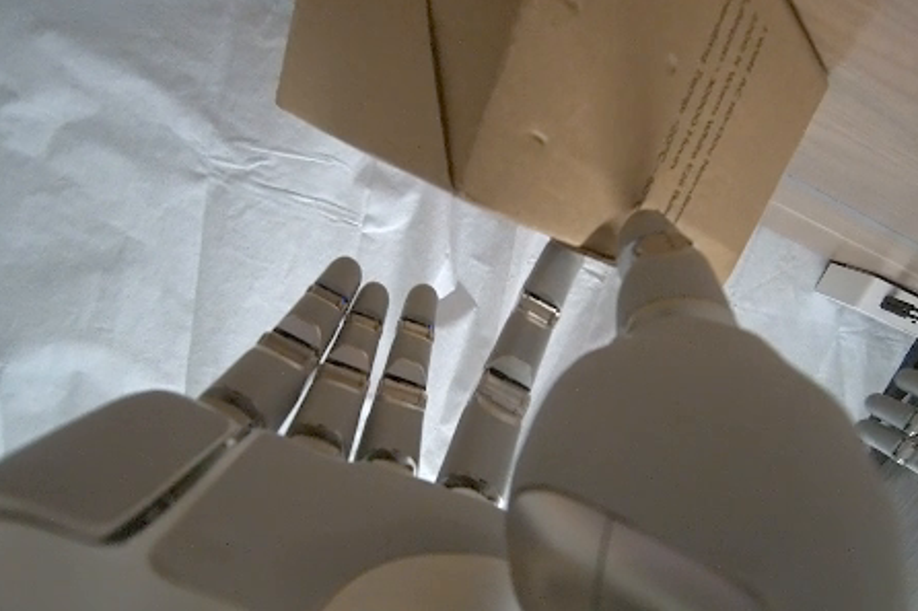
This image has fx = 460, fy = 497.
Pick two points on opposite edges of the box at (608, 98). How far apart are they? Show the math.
True size ≈ 18.4 cm
Edges: (289, 40), (802, 134)
Size in pixels = √((802 - 289)² + (134 - 40)²) = 522 px
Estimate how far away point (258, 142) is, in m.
0.52
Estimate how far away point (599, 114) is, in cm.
10.9
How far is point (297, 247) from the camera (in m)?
0.57
